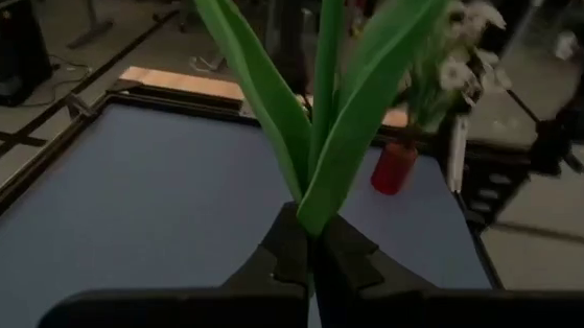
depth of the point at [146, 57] Close to 106.9 inches.
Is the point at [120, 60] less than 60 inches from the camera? no
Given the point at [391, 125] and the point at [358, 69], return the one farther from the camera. The point at [391, 125], I'd say.
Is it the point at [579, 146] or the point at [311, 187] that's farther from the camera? It's the point at [579, 146].
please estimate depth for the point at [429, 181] Approximately 27.0 inches.
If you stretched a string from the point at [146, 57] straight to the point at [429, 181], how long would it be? ~104.7 inches
